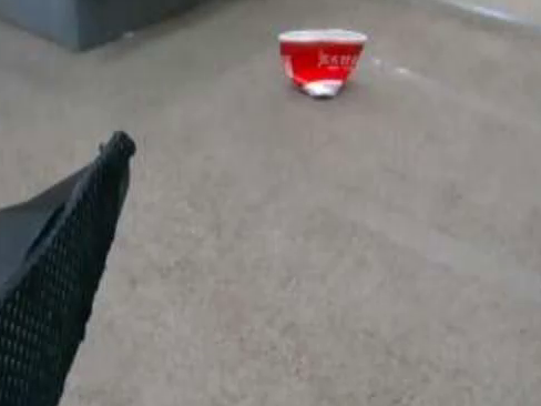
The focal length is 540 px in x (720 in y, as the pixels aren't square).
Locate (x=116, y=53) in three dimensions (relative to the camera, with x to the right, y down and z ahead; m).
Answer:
(-0.294, -0.216, 1.070)

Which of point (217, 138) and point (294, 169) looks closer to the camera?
point (294, 169)

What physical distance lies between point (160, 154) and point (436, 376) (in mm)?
476

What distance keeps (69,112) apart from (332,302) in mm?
540

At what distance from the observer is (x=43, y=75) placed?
1.003 metres

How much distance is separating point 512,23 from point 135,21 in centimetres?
87.6

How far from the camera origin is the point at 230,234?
0.684 metres

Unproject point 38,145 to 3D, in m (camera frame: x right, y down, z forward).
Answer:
(-0.343, -0.064, 0.837)

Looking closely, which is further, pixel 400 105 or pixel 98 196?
pixel 400 105

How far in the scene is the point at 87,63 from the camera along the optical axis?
1.043 meters

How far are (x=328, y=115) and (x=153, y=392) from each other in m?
0.509

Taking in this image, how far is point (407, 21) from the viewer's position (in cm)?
124.9

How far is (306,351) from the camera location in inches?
21.52

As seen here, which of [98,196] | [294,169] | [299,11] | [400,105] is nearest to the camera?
[98,196]

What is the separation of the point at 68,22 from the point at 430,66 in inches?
27.84

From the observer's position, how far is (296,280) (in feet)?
2.048

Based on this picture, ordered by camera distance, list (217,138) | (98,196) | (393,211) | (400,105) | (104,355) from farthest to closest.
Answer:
(400,105)
(217,138)
(393,211)
(104,355)
(98,196)

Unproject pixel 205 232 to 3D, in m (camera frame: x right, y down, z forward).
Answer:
(-0.080, 0.028, 0.689)

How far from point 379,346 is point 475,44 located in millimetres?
792

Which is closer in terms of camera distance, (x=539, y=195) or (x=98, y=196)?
(x=98, y=196)

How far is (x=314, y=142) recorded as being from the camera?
85.3 centimetres

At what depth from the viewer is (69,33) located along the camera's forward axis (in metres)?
1.060

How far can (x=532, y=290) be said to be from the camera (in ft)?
1.987
